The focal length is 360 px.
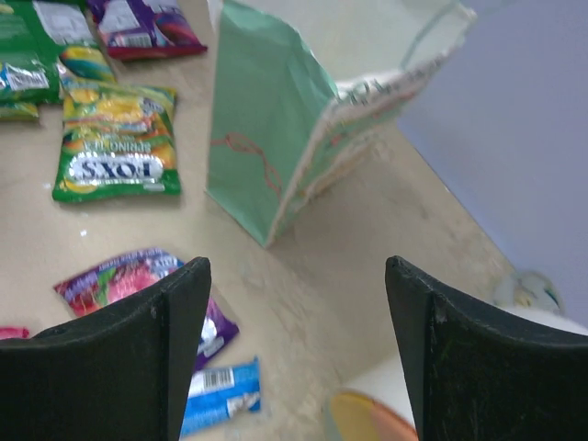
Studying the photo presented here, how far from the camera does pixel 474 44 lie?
1.504ft

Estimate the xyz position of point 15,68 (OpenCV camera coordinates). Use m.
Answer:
(-0.326, -0.179, 0.408)

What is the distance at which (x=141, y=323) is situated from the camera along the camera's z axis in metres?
0.086

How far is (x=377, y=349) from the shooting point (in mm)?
451

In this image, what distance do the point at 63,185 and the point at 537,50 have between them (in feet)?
1.843

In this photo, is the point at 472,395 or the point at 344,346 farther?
the point at 344,346

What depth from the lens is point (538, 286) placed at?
514 millimetres

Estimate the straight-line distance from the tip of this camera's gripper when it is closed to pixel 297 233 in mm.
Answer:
327

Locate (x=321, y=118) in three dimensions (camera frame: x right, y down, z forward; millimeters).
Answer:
(14, -72, 245)

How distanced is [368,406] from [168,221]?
306 mm

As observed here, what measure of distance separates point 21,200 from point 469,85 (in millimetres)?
574

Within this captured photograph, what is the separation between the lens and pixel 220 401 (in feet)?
1.195

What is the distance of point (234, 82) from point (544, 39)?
0.360 metres

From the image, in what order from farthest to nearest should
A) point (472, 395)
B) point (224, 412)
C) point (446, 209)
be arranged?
1. point (446, 209)
2. point (224, 412)
3. point (472, 395)

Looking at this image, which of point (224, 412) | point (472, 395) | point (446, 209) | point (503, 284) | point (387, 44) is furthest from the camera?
point (446, 209)

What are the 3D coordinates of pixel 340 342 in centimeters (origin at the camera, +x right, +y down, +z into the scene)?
(4.9, 14.3, 44.1)

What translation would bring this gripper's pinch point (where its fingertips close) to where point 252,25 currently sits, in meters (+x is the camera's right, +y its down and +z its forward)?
(-0.031, -0.149, 0.089)

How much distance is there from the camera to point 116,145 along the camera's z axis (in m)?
0.421

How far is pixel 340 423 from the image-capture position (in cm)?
30.8

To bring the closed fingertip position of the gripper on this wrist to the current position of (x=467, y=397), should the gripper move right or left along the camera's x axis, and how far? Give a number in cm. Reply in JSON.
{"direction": "right", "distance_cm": 3.8}

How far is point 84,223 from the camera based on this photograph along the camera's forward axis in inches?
16.05

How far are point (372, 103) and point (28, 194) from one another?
1.277 feet

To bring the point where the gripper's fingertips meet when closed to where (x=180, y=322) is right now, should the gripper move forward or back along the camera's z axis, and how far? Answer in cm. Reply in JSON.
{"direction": "back", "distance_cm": 3.7}

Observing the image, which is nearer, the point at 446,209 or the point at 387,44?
the point at 387,44

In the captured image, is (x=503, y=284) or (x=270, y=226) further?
(x=503, y=284)

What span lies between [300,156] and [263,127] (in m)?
0.048

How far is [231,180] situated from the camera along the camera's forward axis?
39.7 cm
